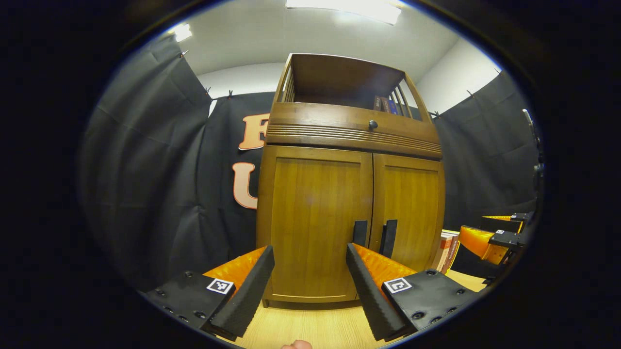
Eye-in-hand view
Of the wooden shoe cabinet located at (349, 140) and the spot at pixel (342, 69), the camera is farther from the spot at pixel (342, 69).
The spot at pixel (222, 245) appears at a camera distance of 0.888 m.
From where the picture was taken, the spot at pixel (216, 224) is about 0.896 m away.
